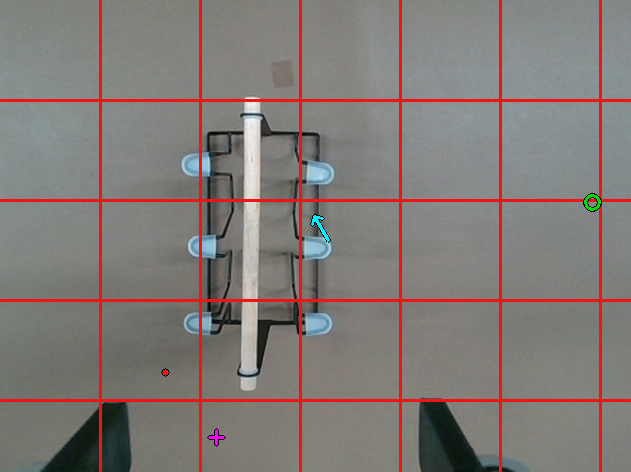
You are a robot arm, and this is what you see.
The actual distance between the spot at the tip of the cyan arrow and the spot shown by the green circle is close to 33.6 cm.
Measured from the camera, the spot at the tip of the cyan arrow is 58.6 cm away.
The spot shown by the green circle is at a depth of 59.5 cm.
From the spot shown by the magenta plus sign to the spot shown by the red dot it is 10.3 cm.
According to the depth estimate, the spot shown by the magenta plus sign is 61.2 cm from the camera.
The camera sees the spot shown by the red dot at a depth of 60.1 cm.
